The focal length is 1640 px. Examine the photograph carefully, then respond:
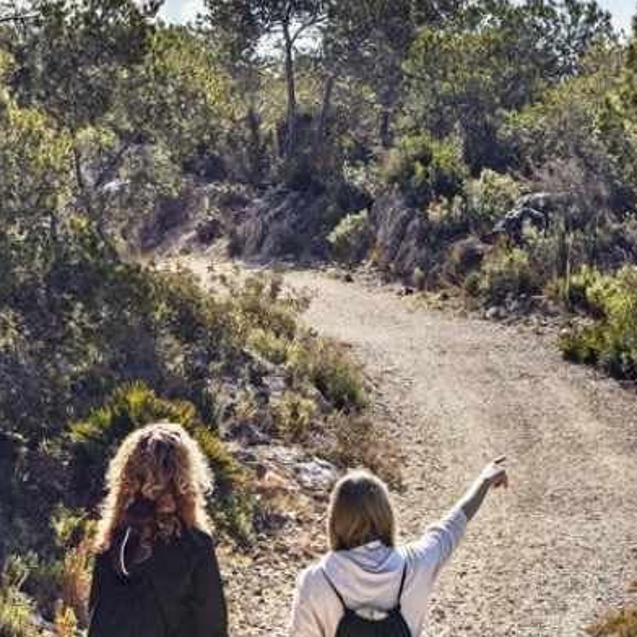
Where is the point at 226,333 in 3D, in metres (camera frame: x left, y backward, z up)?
(1.36, -24.47, -0.23)

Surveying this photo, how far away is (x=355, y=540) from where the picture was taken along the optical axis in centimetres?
590

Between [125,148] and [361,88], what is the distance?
22944mm

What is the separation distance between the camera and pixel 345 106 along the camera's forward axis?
52243 mm

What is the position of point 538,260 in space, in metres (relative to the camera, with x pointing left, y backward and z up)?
(-4.28, -31.81, 1.12)

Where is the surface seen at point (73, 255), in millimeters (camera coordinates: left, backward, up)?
(3076, -20932, 784)

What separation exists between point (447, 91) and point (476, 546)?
2935cm

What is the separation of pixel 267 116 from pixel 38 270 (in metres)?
32.6

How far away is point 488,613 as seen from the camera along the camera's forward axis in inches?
591

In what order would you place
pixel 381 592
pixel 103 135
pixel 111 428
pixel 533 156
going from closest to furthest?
pixel 381 592 → pixel 111 428 → pixel 103 135 → pixel 533 156

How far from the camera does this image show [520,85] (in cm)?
4629

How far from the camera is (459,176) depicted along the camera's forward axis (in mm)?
39717

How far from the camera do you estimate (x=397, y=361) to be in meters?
26.5

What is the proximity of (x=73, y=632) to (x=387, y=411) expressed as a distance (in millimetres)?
10231

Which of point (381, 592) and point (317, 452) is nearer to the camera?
point (381, 592)

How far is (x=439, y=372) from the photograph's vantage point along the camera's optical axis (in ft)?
84.3

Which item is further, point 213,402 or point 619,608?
point 213,402

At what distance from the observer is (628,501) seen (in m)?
19.0

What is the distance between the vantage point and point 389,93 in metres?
50.0

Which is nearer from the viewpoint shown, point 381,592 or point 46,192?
point 381,592

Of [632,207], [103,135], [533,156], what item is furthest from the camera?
[533,156]

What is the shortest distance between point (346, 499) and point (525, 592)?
1013 centimetres

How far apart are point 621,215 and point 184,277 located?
35.1 feet
